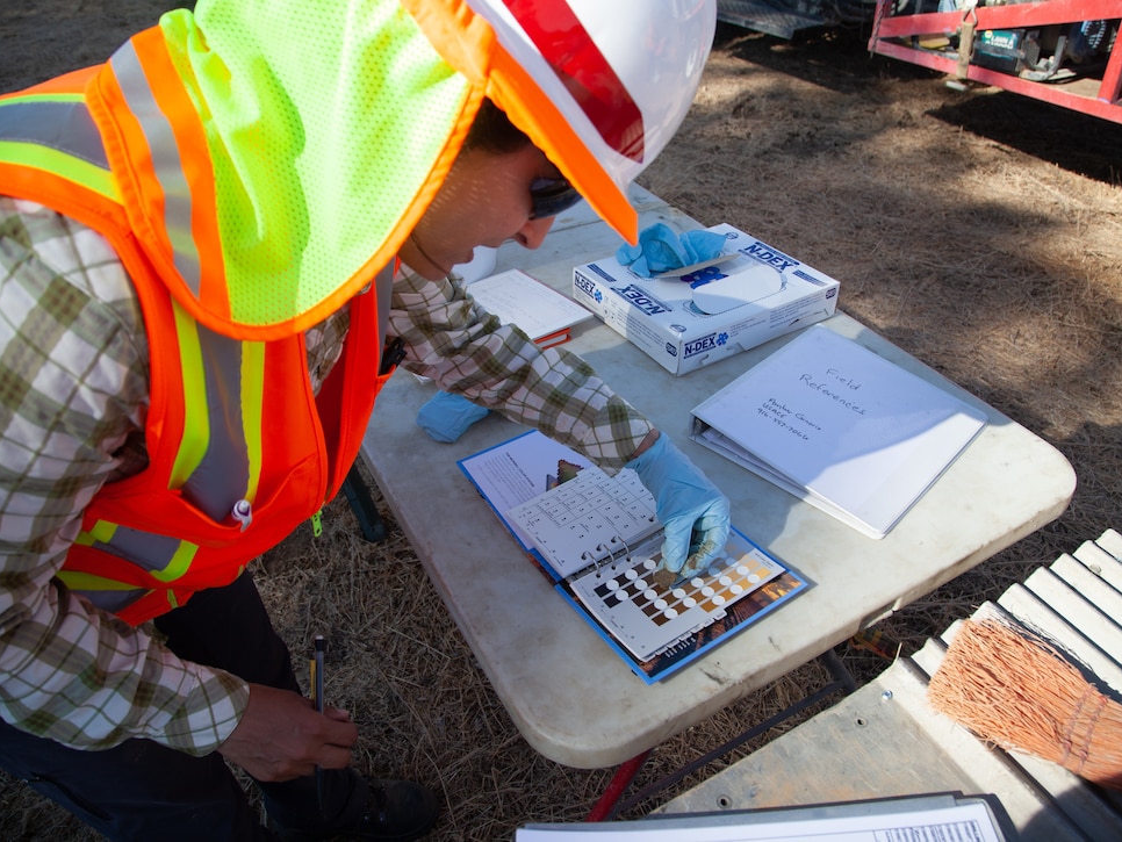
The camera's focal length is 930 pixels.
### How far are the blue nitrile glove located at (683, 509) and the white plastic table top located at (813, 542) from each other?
Roughly 15.2 cm.

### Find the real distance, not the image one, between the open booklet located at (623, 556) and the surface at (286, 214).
Roughly 53.4 cm.

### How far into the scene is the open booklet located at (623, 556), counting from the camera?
Roughly 98.3 cm.

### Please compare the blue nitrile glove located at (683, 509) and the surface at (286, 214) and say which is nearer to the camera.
The surface at (286, 214).

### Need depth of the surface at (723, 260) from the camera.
Roughly 138.0 cm.

